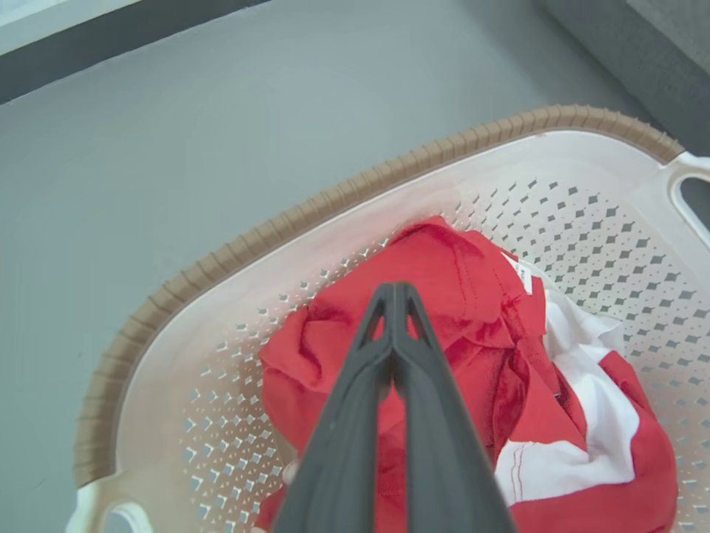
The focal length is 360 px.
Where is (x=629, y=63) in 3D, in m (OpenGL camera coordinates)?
(0.238, 0.179, -0.289)

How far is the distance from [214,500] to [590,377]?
21.0 centimetres

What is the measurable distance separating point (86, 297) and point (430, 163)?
0.302 metres

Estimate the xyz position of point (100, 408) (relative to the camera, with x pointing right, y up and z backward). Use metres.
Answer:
(-0.091, -0.051, -0.131)

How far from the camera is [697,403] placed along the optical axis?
185 millimetres

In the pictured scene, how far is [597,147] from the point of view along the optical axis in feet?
0.596

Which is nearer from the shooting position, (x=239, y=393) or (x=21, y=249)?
(x=239, y=393)

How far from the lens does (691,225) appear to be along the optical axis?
168mm

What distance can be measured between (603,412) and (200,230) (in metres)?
0.330

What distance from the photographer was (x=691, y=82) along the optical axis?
24.3cm

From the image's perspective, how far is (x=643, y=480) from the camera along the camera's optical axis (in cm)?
17.2

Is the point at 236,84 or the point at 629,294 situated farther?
the point at 236,84

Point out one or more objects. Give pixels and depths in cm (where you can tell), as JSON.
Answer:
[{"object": "red clothing", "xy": [471, 275], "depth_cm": 19.3}, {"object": "basket", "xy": [330, 195]}]

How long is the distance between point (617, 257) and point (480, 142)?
0.128 meters

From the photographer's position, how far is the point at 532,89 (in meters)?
0.366

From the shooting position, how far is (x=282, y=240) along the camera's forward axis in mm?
156

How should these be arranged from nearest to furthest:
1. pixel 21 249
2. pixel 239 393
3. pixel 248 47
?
pixel 239 393
pixel 21 249
pixel 248 47

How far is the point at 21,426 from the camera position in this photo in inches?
10.84
